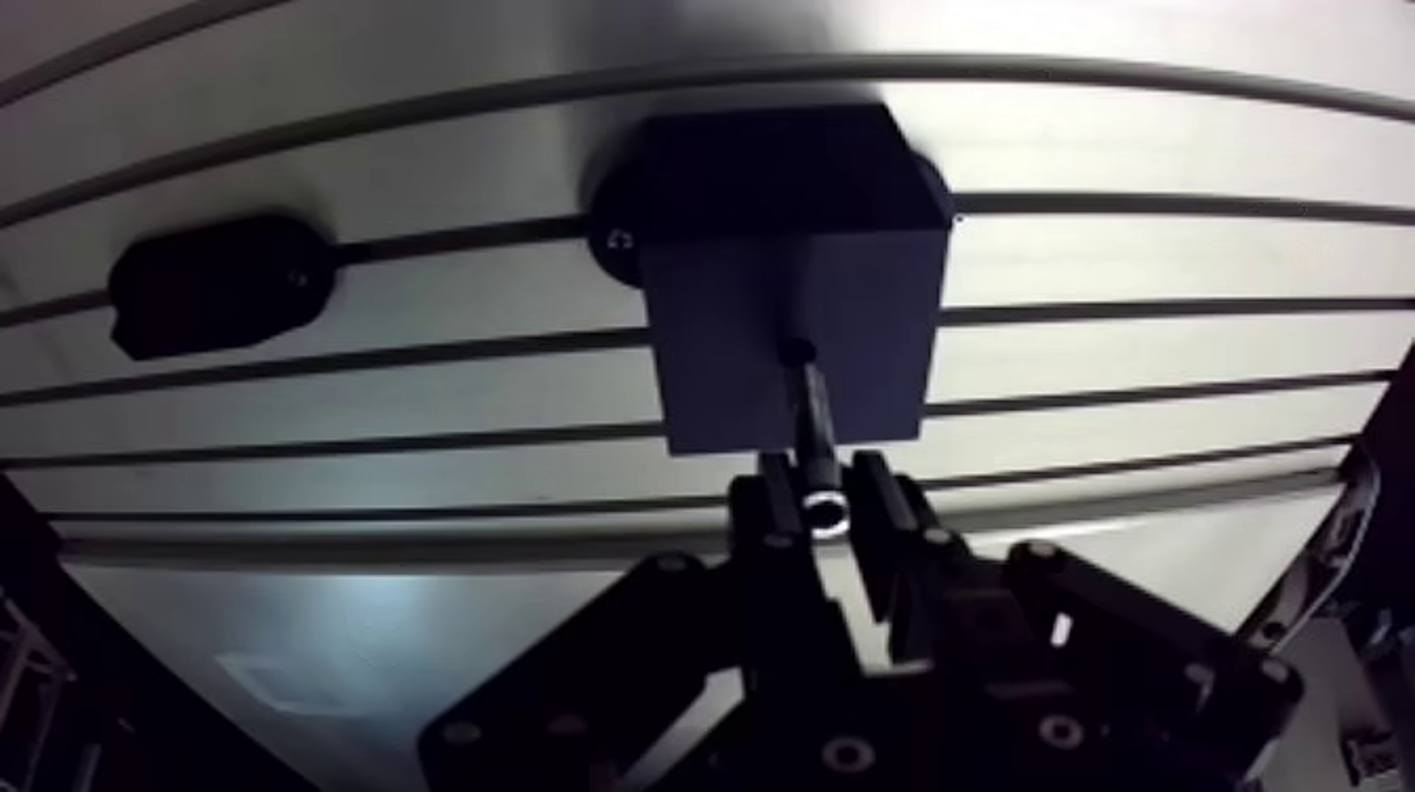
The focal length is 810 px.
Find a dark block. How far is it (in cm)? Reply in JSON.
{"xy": [792, 209], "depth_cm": 19.1}
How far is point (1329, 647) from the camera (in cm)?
239.1
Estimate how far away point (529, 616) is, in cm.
42.1
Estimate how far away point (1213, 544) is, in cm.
38.7
